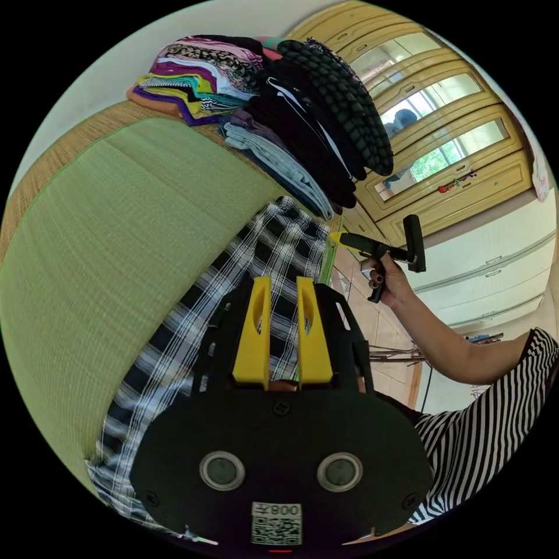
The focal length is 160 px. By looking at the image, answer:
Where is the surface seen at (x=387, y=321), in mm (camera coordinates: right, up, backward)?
(1544, -517, -2081)

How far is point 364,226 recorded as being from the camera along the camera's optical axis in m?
1.595

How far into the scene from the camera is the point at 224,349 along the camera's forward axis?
0.072 meters

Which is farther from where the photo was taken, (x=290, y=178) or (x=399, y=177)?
(x=399, y=177)

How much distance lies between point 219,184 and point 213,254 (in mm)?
203

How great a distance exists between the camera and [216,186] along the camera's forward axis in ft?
1.147

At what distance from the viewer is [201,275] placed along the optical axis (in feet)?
0.911

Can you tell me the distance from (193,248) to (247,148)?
0.377 meters

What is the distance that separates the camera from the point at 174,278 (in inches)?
10.07

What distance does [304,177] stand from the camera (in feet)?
1.476

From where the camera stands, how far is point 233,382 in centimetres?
6.2

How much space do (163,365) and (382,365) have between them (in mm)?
2466

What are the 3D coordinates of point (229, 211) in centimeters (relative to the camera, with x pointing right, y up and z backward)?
(-12.3, 17.5, -35.3)

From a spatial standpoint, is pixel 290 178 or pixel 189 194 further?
pixel 290 178

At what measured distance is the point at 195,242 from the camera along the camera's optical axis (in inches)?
11.51

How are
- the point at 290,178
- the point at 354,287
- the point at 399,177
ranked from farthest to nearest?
1. the point at 354,287
2. the point at 399,177
3. the point at 290,178

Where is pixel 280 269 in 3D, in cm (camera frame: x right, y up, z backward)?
(-0.3, 3.7, -36.7)

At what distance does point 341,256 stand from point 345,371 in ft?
6.041

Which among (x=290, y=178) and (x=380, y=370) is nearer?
(x=290, y=178)

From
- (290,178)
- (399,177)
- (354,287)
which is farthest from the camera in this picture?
(354,287)

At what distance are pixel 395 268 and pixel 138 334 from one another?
1.501 feet

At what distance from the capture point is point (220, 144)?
0.392 meters

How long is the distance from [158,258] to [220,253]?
0.121 metres
